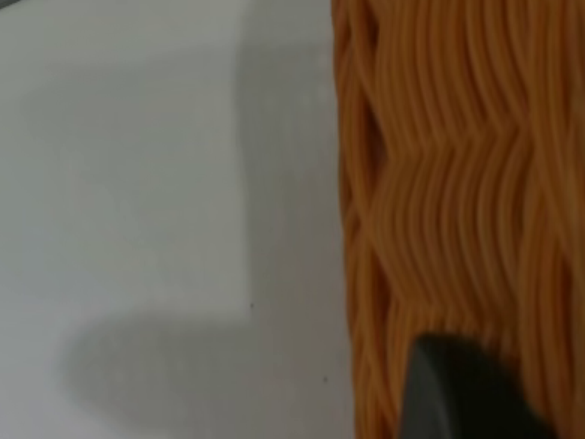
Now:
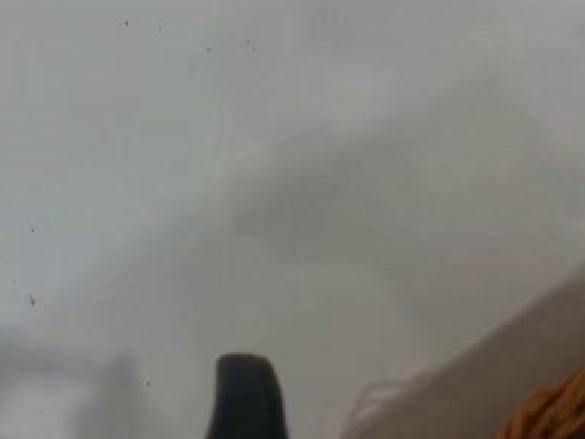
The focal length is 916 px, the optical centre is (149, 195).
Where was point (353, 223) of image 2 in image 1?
out of view
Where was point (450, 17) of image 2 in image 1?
out of view
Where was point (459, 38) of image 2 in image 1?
out of view
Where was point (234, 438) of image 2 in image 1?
on the gripper
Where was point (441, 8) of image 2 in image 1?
out of view
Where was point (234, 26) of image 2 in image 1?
out of view
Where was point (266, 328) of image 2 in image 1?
out of view
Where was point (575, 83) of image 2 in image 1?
out of view
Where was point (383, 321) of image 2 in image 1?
out of view
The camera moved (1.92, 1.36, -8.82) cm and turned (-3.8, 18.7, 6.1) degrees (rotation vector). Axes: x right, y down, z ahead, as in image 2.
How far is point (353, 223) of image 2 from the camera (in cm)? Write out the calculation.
Match in image 1: out of view, so can't triangulate
Depth by eye ≈ 41.7 cm
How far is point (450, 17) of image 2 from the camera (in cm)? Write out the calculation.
Match in image 1: out of view, so can't triangulate
Depth by eye ≈ 45.5 cm
